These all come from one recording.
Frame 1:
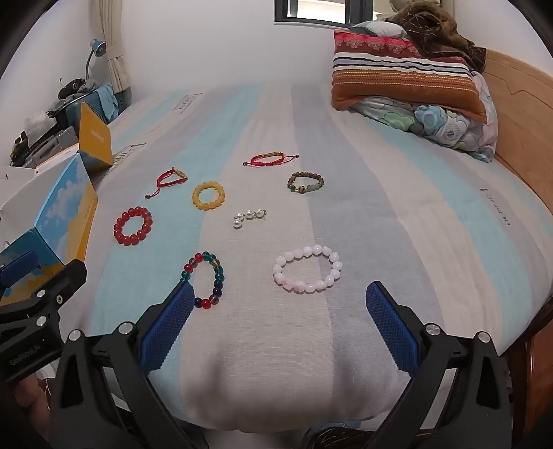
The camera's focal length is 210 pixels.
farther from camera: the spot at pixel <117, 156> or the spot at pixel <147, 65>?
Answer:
The spot at pixel <147, 65>.
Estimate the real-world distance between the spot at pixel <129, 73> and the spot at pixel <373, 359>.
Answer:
169.2 centimeters.
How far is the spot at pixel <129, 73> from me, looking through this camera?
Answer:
83.6 centimeters.
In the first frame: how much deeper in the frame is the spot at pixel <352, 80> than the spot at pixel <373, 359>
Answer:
50.8 centimeters.
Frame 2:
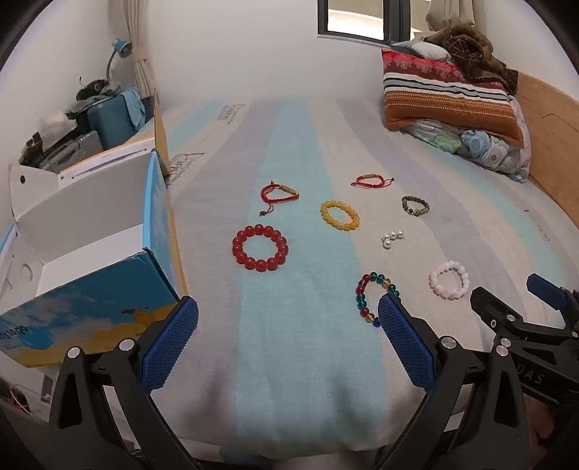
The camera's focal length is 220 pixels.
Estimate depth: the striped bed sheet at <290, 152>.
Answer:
55.8 centimeters.
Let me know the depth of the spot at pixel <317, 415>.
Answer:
14.9 centimeters.
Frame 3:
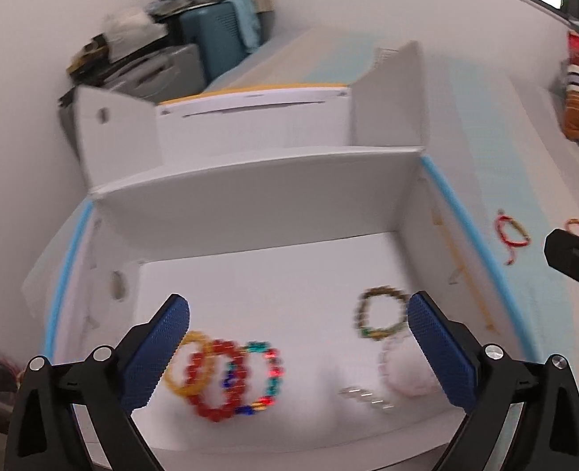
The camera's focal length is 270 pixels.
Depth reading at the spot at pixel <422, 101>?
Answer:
22.2 centimeters.
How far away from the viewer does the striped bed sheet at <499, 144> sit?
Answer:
46.3 centimeters.
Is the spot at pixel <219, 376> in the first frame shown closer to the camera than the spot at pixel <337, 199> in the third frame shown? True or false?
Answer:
True.
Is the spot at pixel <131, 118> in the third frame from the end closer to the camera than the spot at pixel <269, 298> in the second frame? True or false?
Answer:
False.
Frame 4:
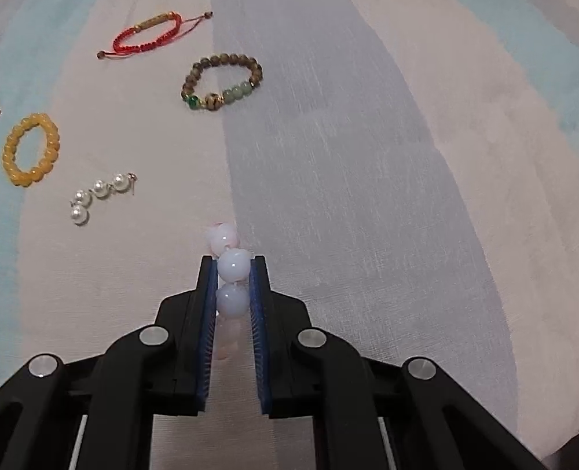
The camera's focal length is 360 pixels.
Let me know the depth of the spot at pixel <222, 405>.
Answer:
16.8 centimeters.
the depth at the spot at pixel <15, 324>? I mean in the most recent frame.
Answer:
17.1 centimeters.
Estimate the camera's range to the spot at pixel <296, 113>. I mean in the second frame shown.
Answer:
87.6 centimeters.
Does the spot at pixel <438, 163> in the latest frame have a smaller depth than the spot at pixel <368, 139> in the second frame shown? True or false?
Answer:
True.
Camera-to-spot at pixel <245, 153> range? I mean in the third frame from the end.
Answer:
55.7 centimeters.
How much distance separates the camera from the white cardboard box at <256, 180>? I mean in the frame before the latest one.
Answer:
24.3 centimeters.
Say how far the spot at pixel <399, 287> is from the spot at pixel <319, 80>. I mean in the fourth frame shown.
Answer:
16.2 centimeters.
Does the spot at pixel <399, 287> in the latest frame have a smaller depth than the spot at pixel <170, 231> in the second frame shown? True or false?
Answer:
True.
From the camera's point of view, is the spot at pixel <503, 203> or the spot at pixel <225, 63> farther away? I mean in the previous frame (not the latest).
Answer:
The spot at pixel <225, 63>.
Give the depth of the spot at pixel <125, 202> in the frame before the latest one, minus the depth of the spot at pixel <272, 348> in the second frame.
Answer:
3.8 centimeters.
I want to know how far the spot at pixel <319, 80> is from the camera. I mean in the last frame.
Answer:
25.5 centimeters.
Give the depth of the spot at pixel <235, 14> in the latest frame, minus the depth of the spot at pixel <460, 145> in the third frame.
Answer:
-16.6 centimeters.
